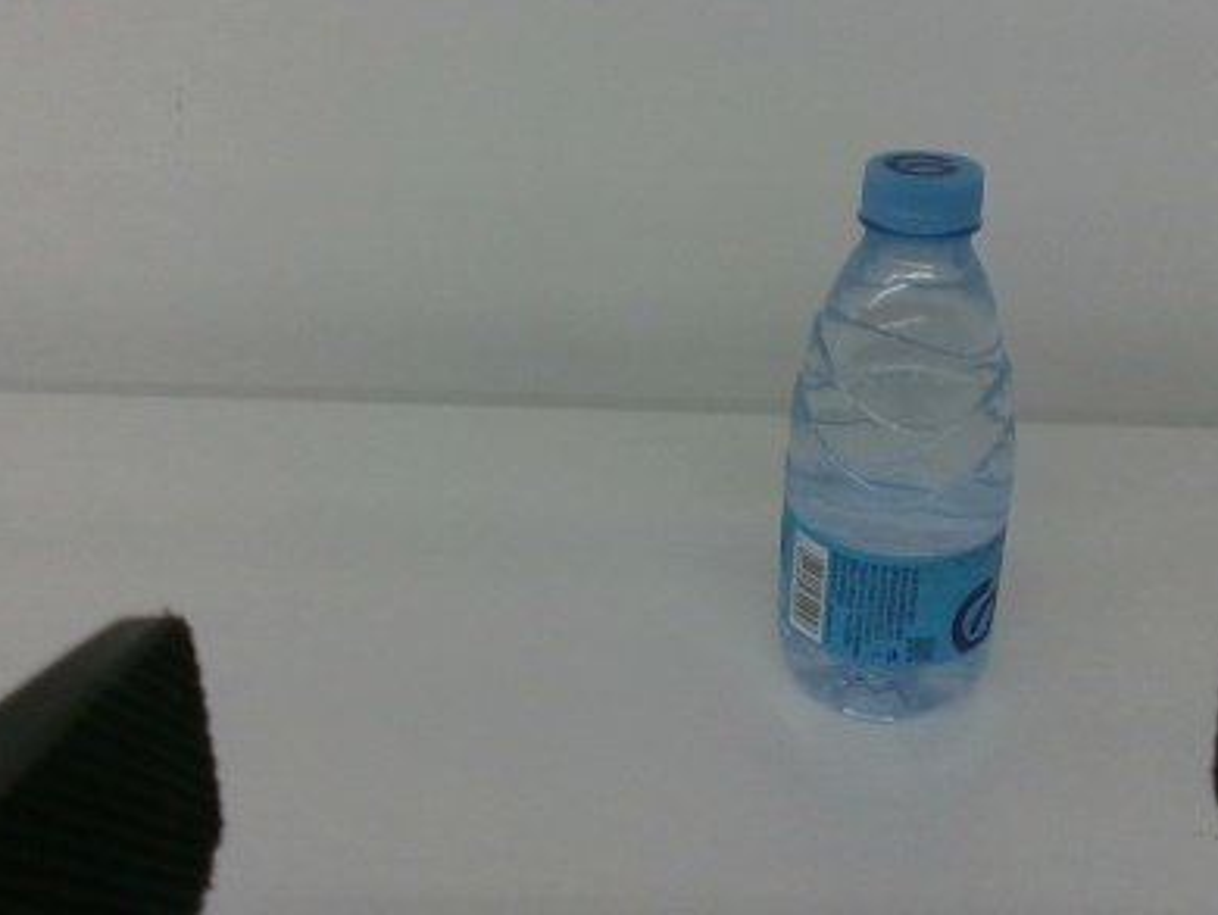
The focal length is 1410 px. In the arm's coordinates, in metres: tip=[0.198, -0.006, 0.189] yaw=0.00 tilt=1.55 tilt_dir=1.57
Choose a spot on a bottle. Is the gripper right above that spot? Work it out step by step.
Bottle: pixel (901, 451)
Where the gripper would land: below the picture
Offset right in the picture ≈ 0.059 m
Offset up in the picture ≈ 0.237 m
Picture right, in the arm's axes = (cos(yaw), sin(yaw)) = (cos(0.00), sin(0.00)) = (1.000, 0.000)
Picture up, in the arm's axes = (-sin(yaw), cos(yaw)) = (0.000, 1.000)
Move = offset right × picture right + offset up × picture up = 0.059 × (1.000, 0.000) + 0.237 × (0.000, 1.000) = (0.059, 0.237) m
Target = tip + move = (0.198, -0.006) + (0.059, 0.237) = (0.257, 0.231) m
Distance to move = √(0.059² + 0.237²) = 0.244 m
Lined up (within 0.02 m)? 0.244 ≥ 0.02, so no
